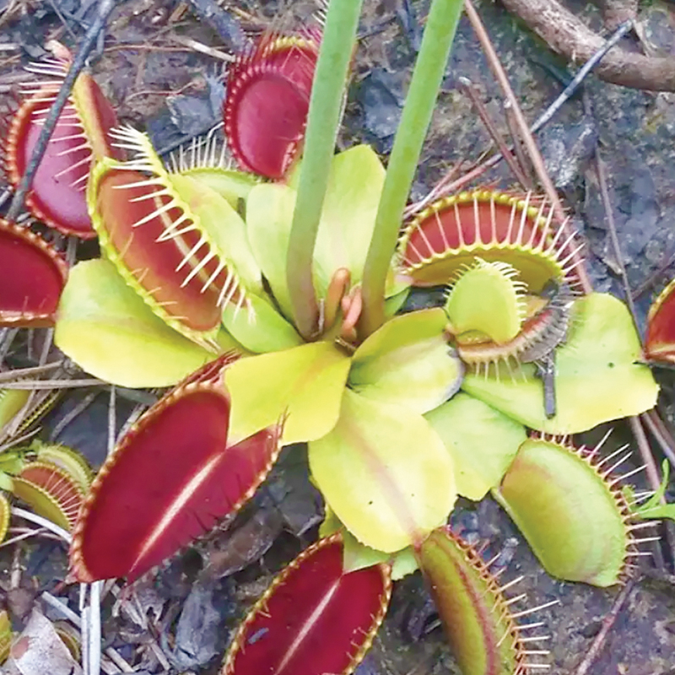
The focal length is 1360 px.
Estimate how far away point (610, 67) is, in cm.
18.4
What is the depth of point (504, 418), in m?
0.17
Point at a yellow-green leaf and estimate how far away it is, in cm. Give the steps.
Position in the image: (578, 375)
Edge pixels: (497, 409), (640, 348)
Size in pixels = sqrt((640 - 497)**2 + (409 - 348)**2) = 155 px
Physical size ~ 1.9 cm
Distance = focal length * physical size / size in pixels = 1360 * 1.9 / 155 = 16.7 cm
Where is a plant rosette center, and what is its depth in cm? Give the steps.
Position in the image: (339, 370)
Edge pixels: (67, 285), (650, 402)
Size in pixels = sqrt((650 - 67)**2 + (402 - 285)**2) = 595 px
Physical size ~ 7.1 cm
Distance = focal length * physical size / size in pixels = 1360 * 7.1 / 595 = 16.2 cm
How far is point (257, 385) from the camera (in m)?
0.16
